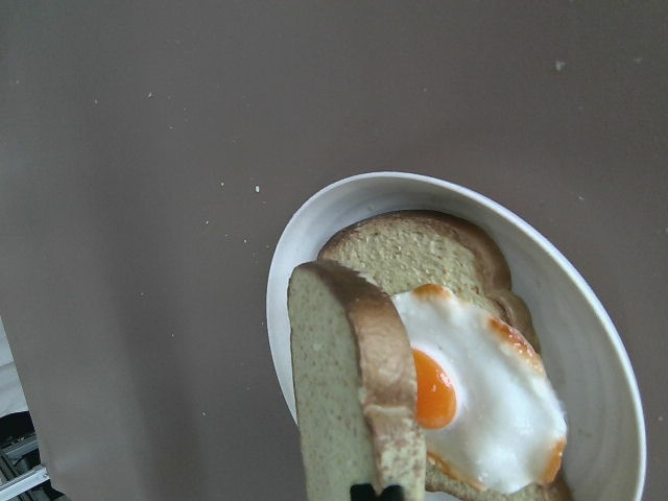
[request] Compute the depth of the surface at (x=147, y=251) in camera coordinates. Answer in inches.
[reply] 18.0 in
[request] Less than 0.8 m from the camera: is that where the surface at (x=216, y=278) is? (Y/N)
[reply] Y
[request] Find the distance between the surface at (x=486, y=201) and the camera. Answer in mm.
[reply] 176 mm
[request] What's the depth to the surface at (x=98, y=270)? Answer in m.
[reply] 0.567 m
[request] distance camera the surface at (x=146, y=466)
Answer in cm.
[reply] 62.1 cm
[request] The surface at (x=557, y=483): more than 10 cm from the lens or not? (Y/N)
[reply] Y
